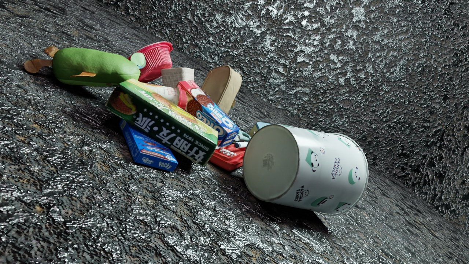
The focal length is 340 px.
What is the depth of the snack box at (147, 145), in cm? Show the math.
Opposite edges: (119, 125), (177, 162)
Physical size ≈ 14.4 cm
Size in the image = √((177 − 119)² + (162 − 125)²) = 69 px
Distance from the camera = focal length × physical size / size in the image = 340 × 14.4 / 69 = 71.0 cm
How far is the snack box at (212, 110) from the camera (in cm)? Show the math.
Opposite edges: (179, 81), (231, 143)
Physical size ≈ 21.6 cm
Size in the image = √((231 − 179)² + (143 − 81)²) = 81 px
Distance from the camera = focal length × physical size / size in the image = 340 × 21.6 / 81 = 90.7 cm
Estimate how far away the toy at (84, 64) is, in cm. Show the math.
Opposite edges: (23, 63), (140, 71)
Physical size ≈ 27.4 cm
Size in the image = √((140 − 23)² + (71 − 63)²) = 117 px
Distance from the camera = focal length × physical size / size in the image = 340 × 27.4 / 117 = 79.6 cm
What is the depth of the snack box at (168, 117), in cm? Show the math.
Opposite edges: (113, 90), (212, 154)
Physical size ≈ 26.0 cm
Size in the image = √((212 − 113)² + (154 − 90)²) = 118 px
Distance from the camera = focal length × physical size / size in the image = 340 × 26.0 / 118 = 74.9 cm
